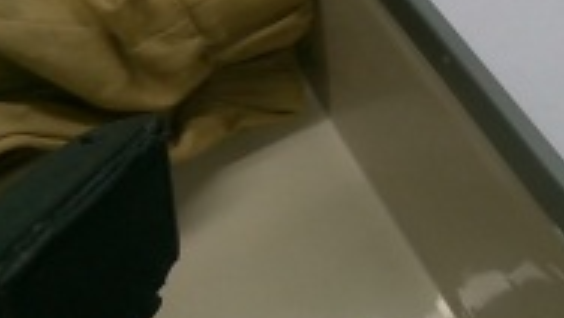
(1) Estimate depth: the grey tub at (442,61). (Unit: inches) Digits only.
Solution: 5.6
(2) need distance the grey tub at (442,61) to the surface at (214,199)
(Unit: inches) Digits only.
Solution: 4.2
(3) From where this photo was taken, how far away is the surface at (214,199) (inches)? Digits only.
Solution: 9.0
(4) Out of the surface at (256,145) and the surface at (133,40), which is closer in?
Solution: surface at (133,40)
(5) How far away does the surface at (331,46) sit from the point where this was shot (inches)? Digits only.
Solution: 8.1
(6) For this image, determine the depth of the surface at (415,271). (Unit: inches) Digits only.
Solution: 8.1
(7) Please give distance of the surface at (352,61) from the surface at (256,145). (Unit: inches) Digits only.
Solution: 2.2
